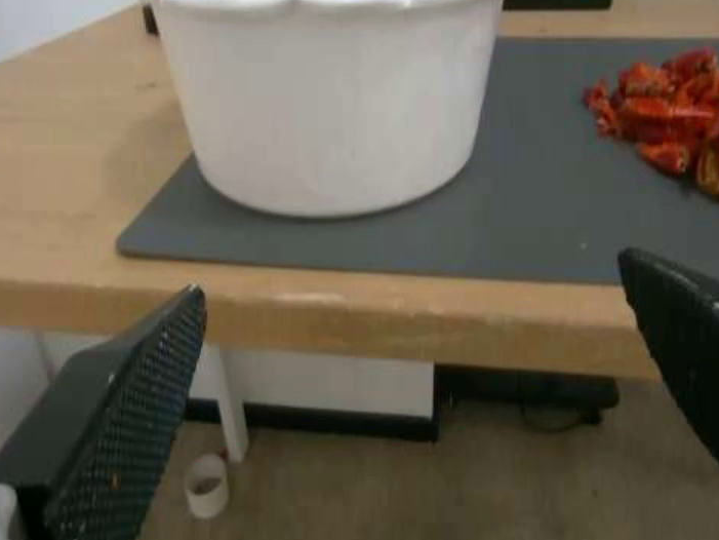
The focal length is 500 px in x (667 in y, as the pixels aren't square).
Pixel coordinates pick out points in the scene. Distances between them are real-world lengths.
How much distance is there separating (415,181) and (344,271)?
65 mm

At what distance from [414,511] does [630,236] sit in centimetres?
86.5

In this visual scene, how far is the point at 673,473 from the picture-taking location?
1133 mm

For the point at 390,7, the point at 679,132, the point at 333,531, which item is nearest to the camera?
the point at 390,7

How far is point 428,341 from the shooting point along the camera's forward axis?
0.247 m

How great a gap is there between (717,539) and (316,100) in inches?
46.87

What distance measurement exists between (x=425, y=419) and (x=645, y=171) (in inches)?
35.01

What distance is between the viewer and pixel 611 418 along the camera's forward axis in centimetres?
123.0

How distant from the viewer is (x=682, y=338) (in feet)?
0.297

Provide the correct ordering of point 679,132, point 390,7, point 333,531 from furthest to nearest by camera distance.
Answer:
point 333,531
point 679,132
point 390,7

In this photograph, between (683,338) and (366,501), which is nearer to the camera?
(683,338)

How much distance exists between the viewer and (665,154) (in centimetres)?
33.2

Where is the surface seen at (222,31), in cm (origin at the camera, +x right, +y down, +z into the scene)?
(-7.0, -9.2, 25.2)

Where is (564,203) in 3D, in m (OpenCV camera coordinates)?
(0.124, -0.030, 0.298)

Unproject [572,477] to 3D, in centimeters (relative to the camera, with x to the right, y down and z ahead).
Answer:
(47.6, 34.5, 111.6)

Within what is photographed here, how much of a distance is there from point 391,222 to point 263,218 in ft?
0.253

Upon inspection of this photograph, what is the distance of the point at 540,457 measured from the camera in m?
1.148

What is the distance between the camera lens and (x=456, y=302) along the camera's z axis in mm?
247

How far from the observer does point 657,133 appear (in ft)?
1.141

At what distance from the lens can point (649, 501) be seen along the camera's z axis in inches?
42.81

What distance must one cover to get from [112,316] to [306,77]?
0.464 ft

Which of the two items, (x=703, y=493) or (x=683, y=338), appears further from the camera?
(x=703, y=493)

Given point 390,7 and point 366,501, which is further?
point 366,501
